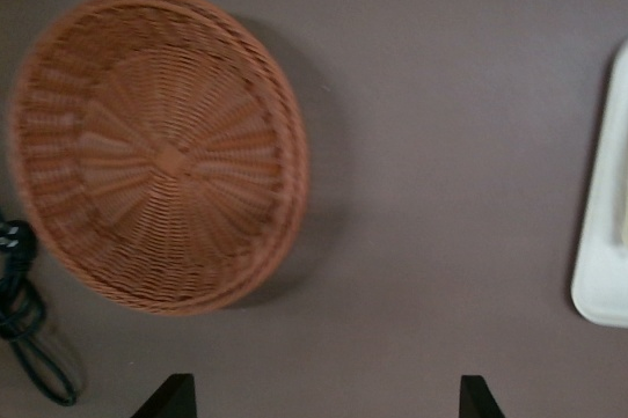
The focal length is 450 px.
| fingertip-to-basket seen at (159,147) displacement | left 190mm / up 93mm / forward 301mm |
